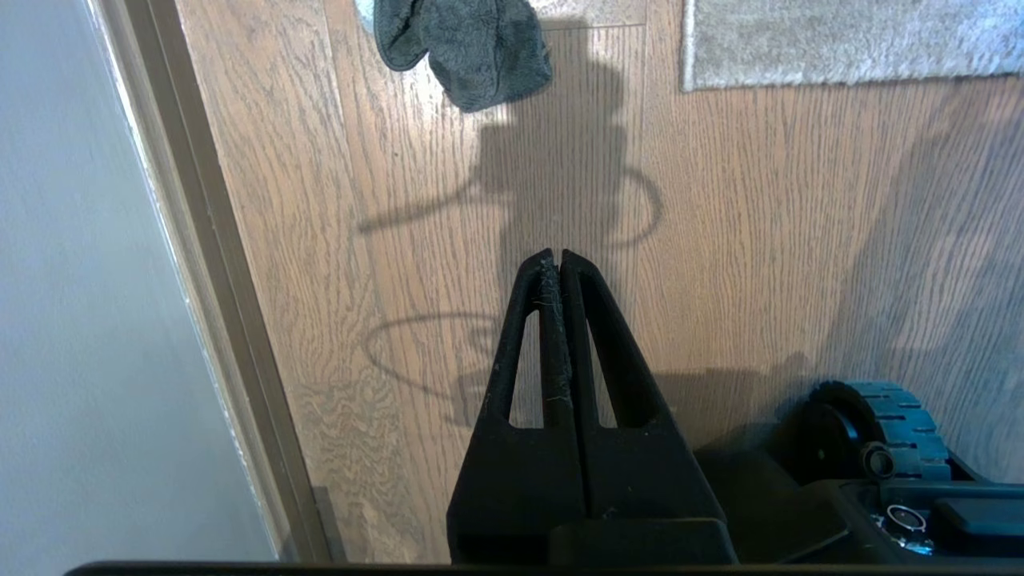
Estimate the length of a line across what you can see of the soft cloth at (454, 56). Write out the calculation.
Physical size ≈ 12.9 cm
Edges: (381, 56), (547, 56)
Size in pixels = 547 - 381 = 166 px
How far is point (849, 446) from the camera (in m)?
0.455
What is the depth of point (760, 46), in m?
0.410
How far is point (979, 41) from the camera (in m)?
0.401
